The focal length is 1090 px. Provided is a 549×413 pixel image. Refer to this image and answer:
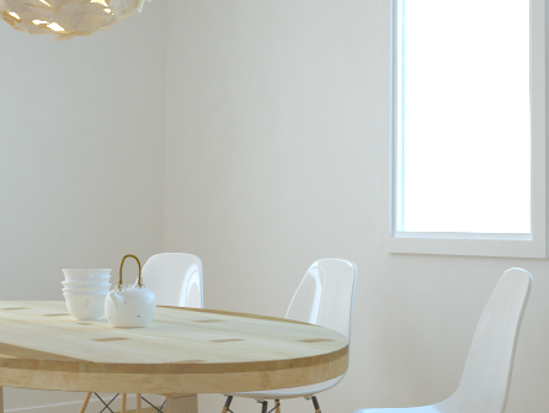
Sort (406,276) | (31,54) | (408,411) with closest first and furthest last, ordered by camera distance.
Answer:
(408,411) → (406,276) → (31,54)

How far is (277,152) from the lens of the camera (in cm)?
540

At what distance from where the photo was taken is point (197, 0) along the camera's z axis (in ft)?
19.7

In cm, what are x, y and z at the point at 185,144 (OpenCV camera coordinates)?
(-48, -34, 610)

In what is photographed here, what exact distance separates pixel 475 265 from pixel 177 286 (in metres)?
1.22

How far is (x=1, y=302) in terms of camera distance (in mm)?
4255

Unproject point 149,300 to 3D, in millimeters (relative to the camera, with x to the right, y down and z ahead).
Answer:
(-359, 271, 3264)

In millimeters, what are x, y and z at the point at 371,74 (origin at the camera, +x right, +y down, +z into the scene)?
(431, -589, 4843)

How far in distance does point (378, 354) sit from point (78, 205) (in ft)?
6.57

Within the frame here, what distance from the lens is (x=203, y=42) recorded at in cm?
596

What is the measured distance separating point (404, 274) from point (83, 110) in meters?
2.20

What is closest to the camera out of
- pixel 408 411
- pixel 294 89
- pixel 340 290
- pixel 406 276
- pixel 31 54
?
pixel 408 411

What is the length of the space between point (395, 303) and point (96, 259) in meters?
1.98

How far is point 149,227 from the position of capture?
621cm

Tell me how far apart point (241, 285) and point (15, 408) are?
1.29m

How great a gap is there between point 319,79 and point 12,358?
2.83 metres

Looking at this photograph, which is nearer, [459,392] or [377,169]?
[459,392]

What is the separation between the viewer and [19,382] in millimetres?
2592

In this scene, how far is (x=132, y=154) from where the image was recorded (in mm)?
6148

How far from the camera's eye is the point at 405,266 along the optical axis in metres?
4.65

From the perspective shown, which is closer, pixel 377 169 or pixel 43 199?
pixel 377 169

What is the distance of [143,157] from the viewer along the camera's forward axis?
6186 mm

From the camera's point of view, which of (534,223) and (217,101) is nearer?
(534,223)
